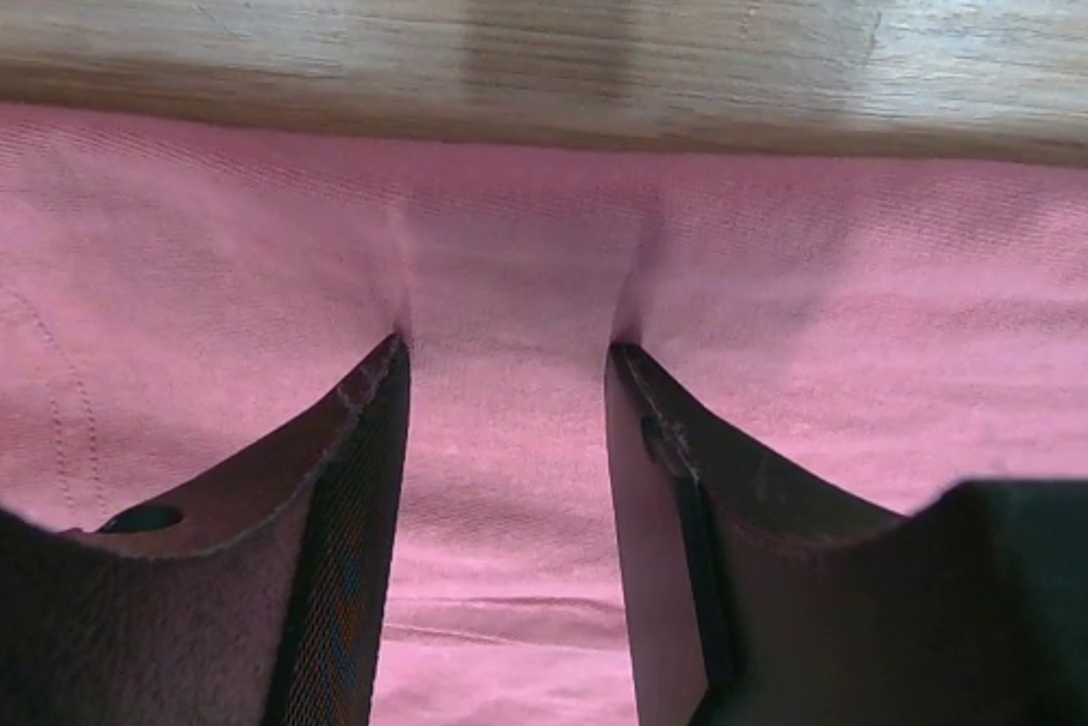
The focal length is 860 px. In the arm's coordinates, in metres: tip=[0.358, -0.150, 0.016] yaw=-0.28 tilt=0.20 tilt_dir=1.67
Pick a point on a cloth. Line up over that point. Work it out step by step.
Cloth: at (121, 293)
Where the gripper would land: (512, 352)
Offset right in the image: about -0.067 m
Offset up in the image: about 0.010 m
Image right, in the arm's axes = (cos(yaw), sin(yaw)) = (cos(-0.28), sin(-0.28)) = (0.961, -0.276)
Image up, in the arm's axes = (-sin(yaw), cos(yaw)) = (0.276, 0.961)
Move = offset right * image right + offset up * image up = -0.067 * (0.961, -0.276) + 0.010 * (0.276, 0.961) = (-0.062, 0.028) m
New position = tip + move = (0.358, -0.150) + (-0.062, 0.028) = (0.296, -0.122) m
Distance to move = sqrt((-0.062)^2 + 0.028^2) = 0.068 m
Lined up to begin with (within 0.02 m)? 0.068 >= 0.02, so no
